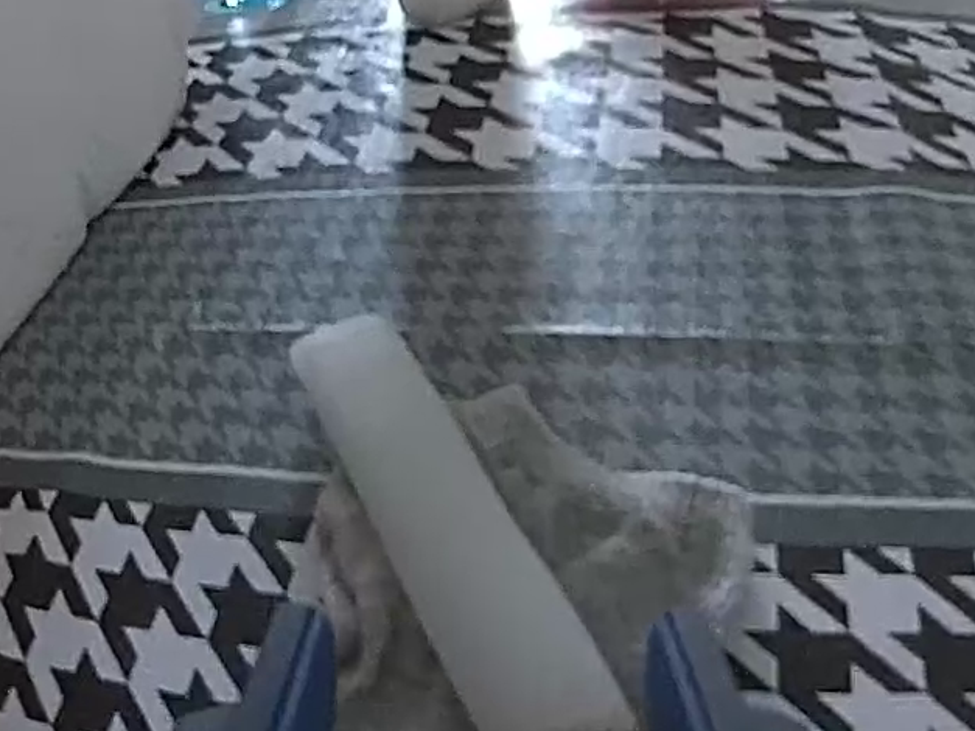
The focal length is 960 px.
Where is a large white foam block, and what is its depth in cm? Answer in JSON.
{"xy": [517, 650], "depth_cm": 13.5}
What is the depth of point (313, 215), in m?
0.258
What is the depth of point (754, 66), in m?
0.292
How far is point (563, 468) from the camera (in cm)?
16.7
